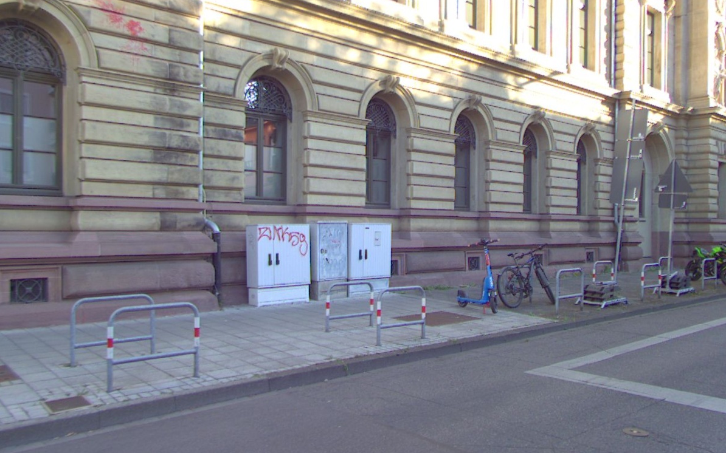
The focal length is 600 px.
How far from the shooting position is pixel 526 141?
59.4ft

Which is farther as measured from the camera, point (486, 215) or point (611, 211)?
point (611, 211)

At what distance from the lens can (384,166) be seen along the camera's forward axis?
14411 mm

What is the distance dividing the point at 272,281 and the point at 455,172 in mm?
6186

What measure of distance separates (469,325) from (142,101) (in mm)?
5963

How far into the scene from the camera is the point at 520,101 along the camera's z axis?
16.8 metres

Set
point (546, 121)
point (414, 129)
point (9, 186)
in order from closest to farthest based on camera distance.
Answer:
point (9, 186) → point (414, 129) → point (546, 121)

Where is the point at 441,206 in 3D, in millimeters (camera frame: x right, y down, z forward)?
(1868, -471, 14619)

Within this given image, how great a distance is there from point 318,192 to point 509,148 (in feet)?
21.7

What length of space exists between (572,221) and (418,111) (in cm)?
727

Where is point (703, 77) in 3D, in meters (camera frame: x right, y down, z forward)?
(12.81, -5.41, 23.30)

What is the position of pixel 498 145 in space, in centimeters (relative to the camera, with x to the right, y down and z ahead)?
(357, -207, 1610)

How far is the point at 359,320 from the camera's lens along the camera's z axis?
9141 mm

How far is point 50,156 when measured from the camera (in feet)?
29.1

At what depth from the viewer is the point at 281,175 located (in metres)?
12.2

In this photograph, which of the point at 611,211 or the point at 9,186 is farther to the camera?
the point at 611,211

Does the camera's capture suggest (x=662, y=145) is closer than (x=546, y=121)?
No

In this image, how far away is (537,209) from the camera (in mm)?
18200

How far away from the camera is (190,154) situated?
32.2 ft

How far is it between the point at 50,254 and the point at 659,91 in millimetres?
20892

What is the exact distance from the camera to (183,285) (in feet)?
31.4

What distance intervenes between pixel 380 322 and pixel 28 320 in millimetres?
4886

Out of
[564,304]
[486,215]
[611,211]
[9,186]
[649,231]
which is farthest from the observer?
[649,231]
